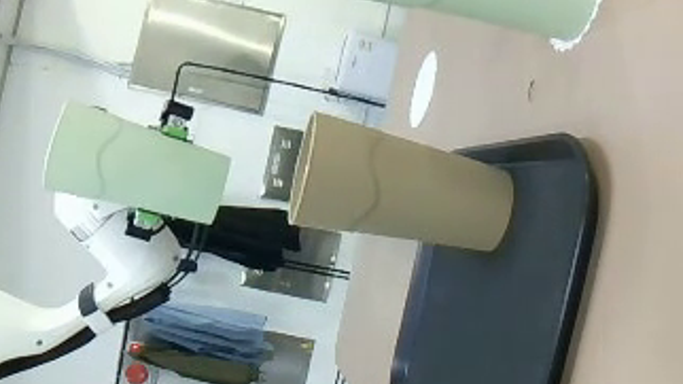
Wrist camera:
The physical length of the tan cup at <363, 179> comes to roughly 16.1 cm.
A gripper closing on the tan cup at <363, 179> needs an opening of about 6.9 cm.
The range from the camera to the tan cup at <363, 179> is 53.1 cm.
